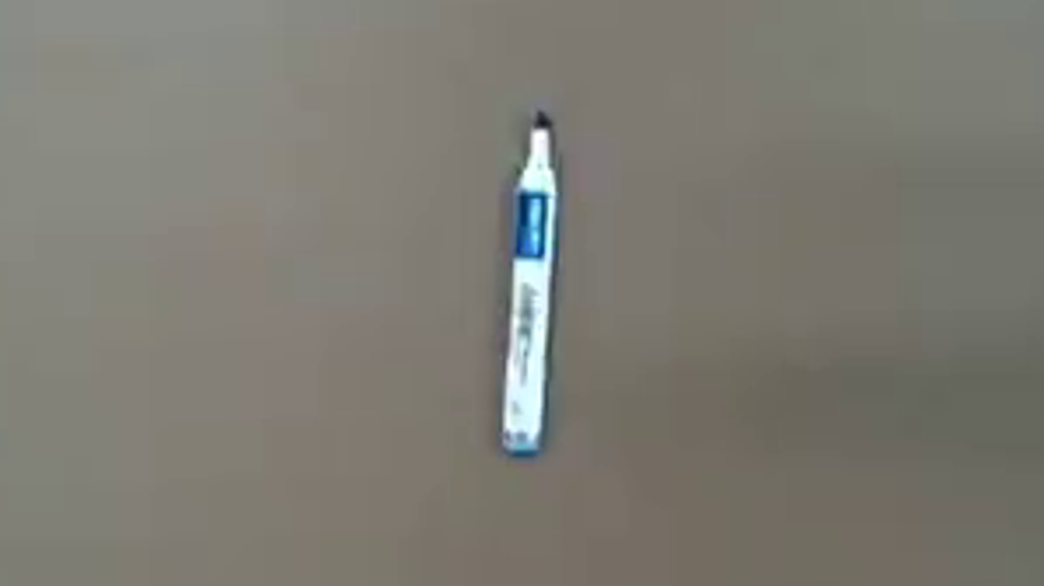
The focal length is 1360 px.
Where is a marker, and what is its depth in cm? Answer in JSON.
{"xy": [535, 186], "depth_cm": 54.2}
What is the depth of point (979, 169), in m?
0.534
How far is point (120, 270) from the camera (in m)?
0.556
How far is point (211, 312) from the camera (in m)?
0.557
